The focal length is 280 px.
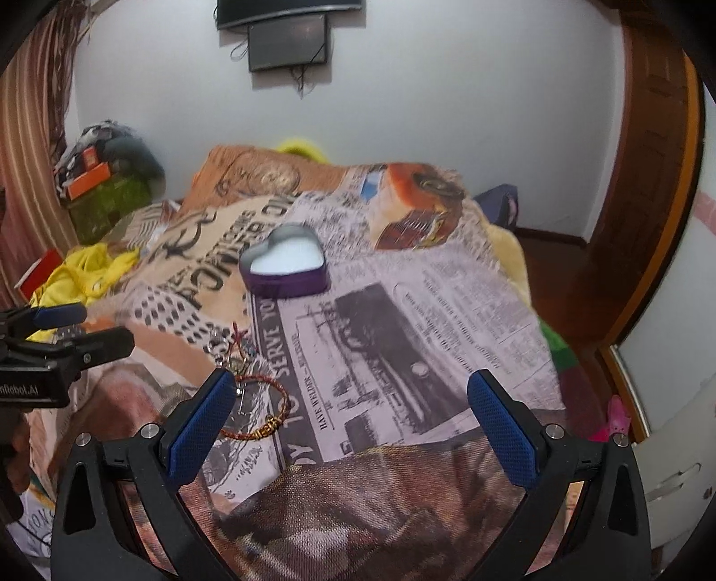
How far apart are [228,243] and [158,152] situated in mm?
1578

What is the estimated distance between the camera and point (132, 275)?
1.015 feet

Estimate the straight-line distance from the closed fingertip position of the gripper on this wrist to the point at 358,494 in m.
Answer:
0.080

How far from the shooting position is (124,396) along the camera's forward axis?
149 mm

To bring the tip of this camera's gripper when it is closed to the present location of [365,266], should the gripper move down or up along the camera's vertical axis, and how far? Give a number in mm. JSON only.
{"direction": "up", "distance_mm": 71}

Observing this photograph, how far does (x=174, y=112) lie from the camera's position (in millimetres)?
1101

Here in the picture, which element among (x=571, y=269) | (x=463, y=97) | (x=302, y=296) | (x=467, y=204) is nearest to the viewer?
(x=302, y=296)

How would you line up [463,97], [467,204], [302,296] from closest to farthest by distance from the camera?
[302,296] → [467,204] → [463,97]

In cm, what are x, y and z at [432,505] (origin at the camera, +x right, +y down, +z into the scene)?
(5.0, 12.5, 12.4)

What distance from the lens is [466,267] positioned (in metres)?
0.330

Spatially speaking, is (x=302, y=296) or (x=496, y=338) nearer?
(x=496, y=338)

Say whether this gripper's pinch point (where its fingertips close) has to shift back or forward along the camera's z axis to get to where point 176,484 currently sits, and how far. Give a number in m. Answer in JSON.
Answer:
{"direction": "back", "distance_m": 0.076}

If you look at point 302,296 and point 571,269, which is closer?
point 302,296

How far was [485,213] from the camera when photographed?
127.1cm

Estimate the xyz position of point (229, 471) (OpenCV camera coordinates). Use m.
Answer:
(-0.075, 0.111, 0.137)

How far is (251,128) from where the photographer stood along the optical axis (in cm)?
122.6

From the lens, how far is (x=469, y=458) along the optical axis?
0.143 meters

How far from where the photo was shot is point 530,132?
112.9 cm

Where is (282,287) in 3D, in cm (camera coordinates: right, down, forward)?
(-7.0, -0.9, 28.6)

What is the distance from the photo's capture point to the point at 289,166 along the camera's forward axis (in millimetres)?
640

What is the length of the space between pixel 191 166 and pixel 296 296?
158.7cm

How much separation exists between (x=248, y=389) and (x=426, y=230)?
1.167 feet

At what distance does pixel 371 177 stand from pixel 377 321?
60.6 centimetres

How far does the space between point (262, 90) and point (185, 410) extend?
1546mm

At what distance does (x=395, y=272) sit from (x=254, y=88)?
1.406 metres

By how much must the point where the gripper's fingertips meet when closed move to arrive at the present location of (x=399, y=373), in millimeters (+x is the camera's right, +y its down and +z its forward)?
(37, 23, 74)

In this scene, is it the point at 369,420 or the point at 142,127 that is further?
the point at 142,127
